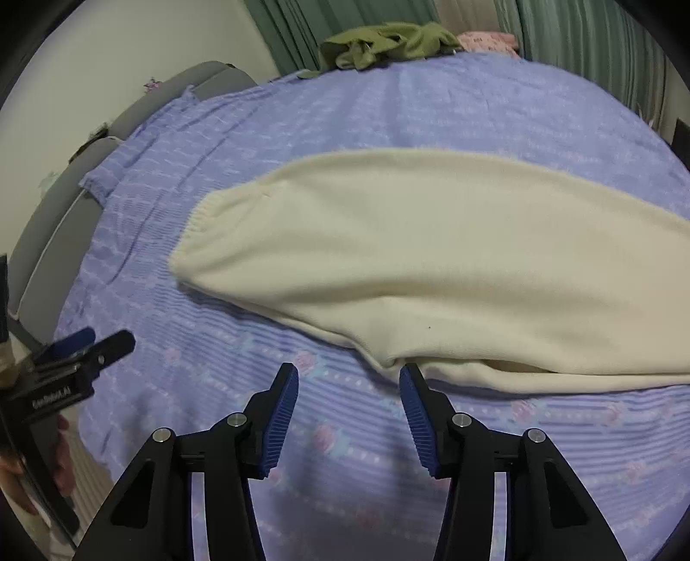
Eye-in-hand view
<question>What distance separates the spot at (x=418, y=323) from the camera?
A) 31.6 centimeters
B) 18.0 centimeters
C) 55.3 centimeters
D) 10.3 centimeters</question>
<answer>B</answer>
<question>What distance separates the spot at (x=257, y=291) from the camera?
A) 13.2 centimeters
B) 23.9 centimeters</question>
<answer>B</answer>
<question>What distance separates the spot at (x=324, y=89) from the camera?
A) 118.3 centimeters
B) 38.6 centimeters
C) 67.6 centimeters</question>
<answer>C</answer>
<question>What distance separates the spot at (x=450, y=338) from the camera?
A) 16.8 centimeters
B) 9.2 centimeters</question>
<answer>A</answer>
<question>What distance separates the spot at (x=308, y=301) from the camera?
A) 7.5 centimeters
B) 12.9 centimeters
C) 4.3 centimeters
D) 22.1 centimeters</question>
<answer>D</answer>
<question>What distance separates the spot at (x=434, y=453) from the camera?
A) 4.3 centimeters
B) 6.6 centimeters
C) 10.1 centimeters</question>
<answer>B</answer>
